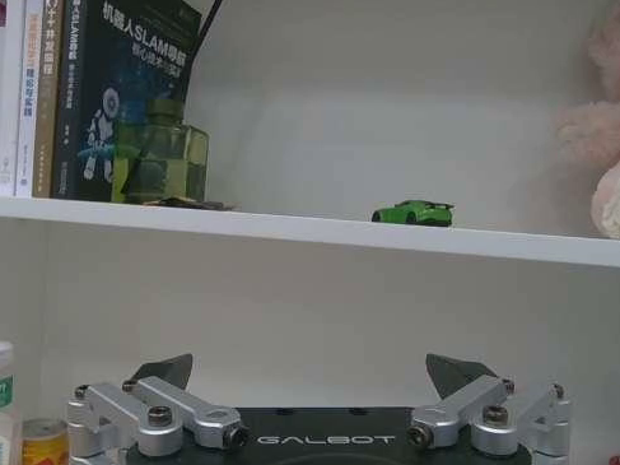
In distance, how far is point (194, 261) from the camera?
25.05 inches

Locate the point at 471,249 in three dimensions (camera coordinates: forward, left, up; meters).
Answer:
(0.363, -0.115, -0.012)

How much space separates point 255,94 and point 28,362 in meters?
0.466

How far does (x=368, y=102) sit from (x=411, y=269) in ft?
0.679

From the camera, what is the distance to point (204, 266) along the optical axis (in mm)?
634

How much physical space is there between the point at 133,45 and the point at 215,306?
1.052 feet

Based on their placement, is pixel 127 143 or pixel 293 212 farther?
pixel 293 212

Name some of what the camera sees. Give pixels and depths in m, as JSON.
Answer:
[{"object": "tiny green toy car", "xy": [411, 210], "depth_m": 0.427}]

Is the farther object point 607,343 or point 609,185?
point 607,343

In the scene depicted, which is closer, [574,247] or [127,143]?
[574,247]

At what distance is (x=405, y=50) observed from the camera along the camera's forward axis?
60.4 cm

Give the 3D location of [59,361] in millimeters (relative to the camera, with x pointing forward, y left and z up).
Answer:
(661, 346, -177)

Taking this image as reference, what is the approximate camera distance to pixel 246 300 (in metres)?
0.626

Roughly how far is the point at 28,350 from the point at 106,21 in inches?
17.19

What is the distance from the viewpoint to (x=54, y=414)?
661mm

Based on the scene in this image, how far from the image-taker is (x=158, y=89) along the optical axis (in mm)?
584

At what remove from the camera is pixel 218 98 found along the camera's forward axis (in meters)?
0.637

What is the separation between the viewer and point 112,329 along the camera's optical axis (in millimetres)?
650
